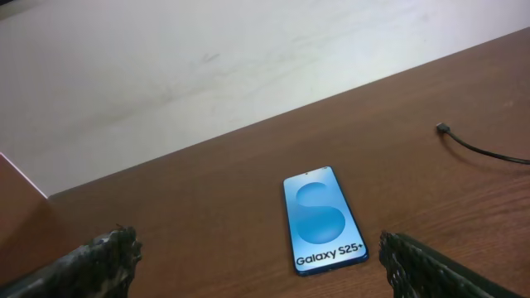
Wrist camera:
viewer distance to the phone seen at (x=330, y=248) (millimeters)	281
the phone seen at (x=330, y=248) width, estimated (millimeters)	74
